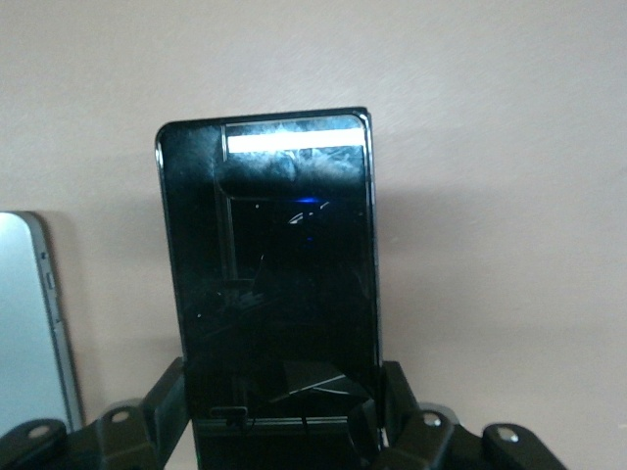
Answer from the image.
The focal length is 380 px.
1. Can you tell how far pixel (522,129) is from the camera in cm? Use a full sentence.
The distance between the lens and pixel (522,129) is 15.9 cm.
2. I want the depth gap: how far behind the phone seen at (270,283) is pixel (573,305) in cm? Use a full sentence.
The depth of pixel (573,305) exceeds that of the phone seen at (270,283) by 4.6 cm.
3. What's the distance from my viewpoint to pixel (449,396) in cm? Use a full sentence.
Measured from the camera, pixel (449,396) is 18.1 cm away.
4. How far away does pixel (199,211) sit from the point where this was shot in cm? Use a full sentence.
The scene depth at pixel (199,211) is 12.3 cm.
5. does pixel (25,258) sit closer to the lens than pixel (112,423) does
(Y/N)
N.
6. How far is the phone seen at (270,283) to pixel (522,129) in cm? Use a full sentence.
The vector from the phone seen at (270,283) to pixel (522,129) has a length of 12.4 cm.
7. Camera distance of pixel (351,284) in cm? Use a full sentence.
The range from the camera to pixel (351,284) is 12.5 cm.
